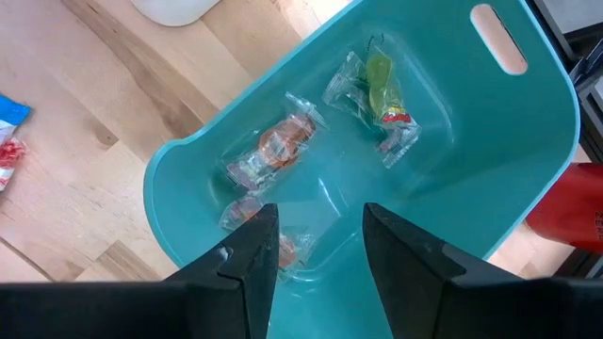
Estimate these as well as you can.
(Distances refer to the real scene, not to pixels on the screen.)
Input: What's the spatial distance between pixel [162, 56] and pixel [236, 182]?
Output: approximately 91mm
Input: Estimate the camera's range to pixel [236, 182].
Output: approximately 195mm
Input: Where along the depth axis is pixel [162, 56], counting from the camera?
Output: approximately 190mm
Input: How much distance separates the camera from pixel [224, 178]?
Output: approximately 196mm
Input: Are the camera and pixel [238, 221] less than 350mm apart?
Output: yes
